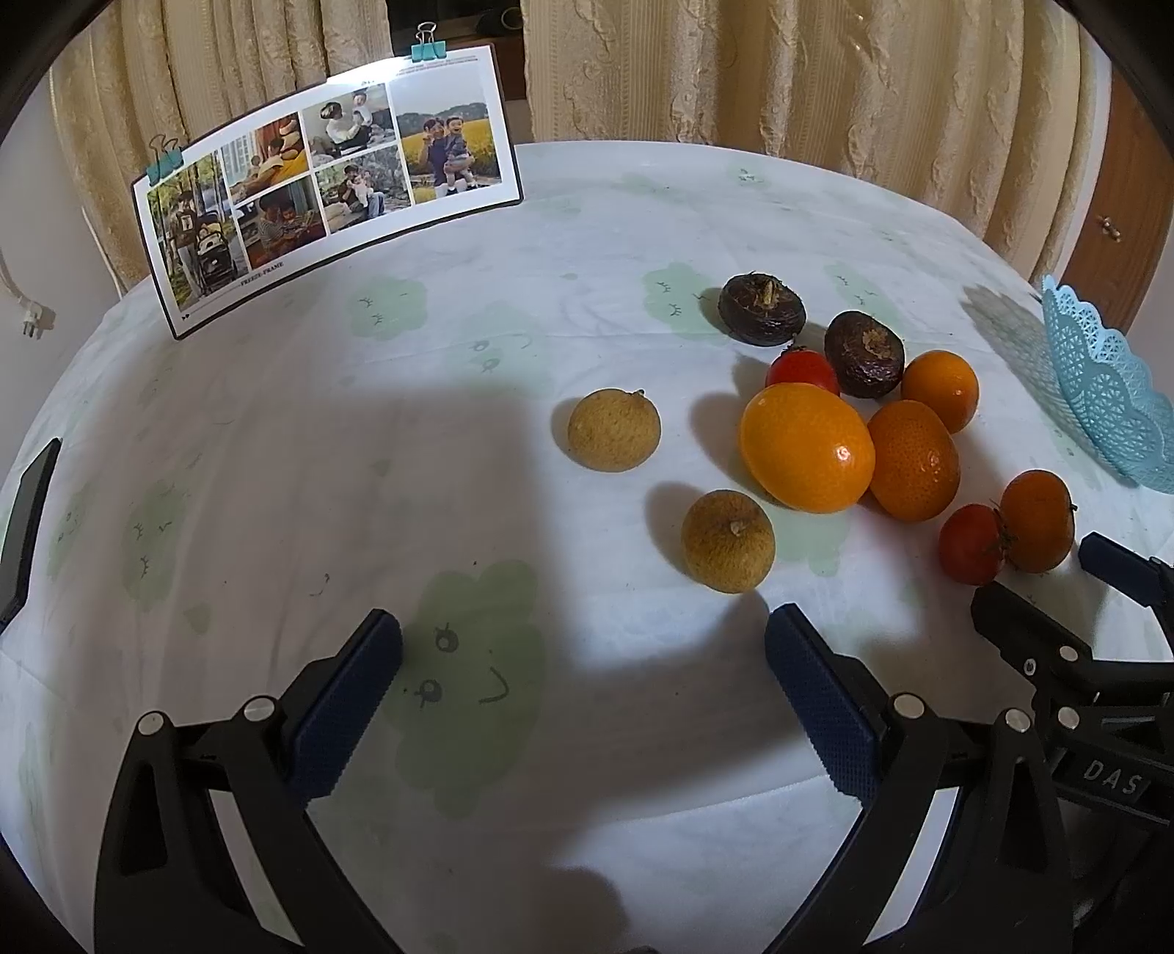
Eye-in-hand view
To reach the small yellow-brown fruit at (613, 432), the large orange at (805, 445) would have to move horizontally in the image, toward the left.
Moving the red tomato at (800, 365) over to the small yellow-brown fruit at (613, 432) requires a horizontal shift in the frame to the left.
